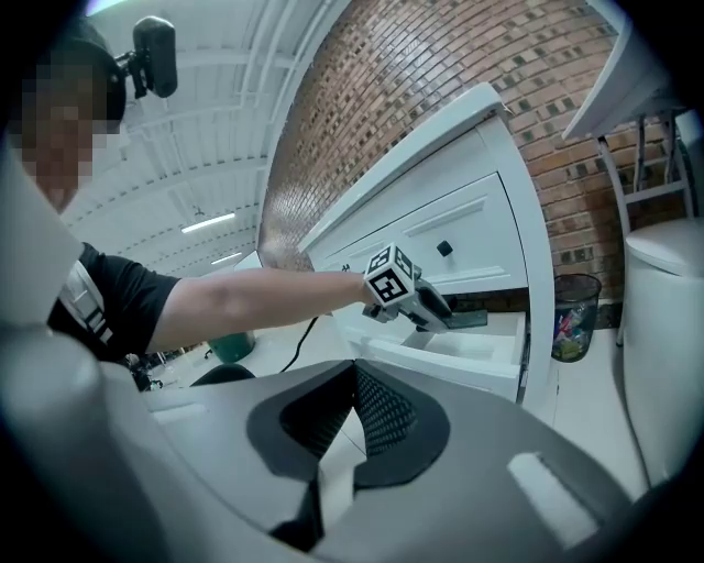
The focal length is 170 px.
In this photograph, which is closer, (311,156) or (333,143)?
(333,143)

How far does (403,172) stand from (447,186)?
0.113 meters

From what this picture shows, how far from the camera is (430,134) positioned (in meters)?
0.241

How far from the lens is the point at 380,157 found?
33.97 inches

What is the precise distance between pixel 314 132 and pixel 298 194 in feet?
2.519

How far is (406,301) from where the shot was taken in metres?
0.288

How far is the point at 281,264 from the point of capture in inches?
149.62

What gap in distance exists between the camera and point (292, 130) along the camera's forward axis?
1.482 meters

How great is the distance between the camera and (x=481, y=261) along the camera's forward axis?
0.972ft

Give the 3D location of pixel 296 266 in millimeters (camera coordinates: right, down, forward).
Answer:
(-1012, -233, 2851)

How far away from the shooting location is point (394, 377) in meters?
0.086

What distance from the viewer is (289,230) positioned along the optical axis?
2509 millimetres

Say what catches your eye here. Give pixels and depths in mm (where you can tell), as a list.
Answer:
- waste bin (571, 312)
- drawer (440, 362): 202 mm

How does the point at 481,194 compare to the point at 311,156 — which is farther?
the point at 311,156

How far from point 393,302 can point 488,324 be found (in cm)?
28.1

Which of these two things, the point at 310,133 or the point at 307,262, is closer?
the point at 310,133

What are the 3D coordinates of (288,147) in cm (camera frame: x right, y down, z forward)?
(-80.7, -164.5, 167.4)

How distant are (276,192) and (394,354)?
3055 mm
